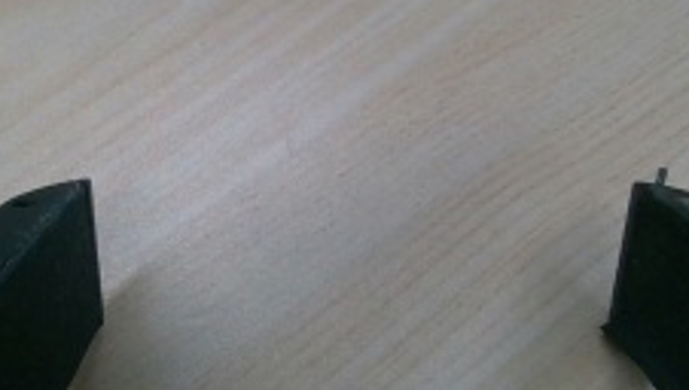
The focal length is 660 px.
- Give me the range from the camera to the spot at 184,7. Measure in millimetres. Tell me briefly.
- 130 mm from the camera.
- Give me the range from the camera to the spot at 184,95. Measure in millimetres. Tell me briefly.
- 120 mm from the camera.
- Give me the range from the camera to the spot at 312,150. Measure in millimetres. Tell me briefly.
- 116 mm from the camera.
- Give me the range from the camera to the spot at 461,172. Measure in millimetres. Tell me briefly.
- 116 mm from the camera.
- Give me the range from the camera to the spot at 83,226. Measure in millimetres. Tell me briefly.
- 85 mm from the camera.
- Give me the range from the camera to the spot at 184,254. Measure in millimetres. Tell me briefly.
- 106 mm from the camera.
